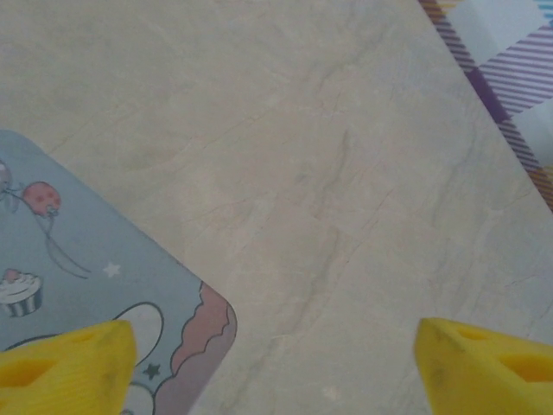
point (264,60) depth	290 millimeters
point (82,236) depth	129 millimeters
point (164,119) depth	237 millimeters
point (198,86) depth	255 millimeters
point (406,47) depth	392 millimeters
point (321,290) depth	259 millimeters
